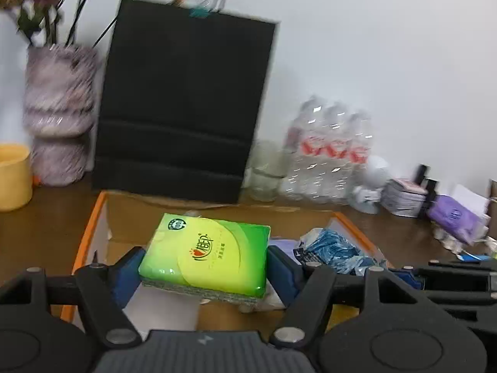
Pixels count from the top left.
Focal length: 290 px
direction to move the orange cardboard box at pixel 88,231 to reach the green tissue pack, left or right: right
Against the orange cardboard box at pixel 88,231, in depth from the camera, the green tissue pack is closer.
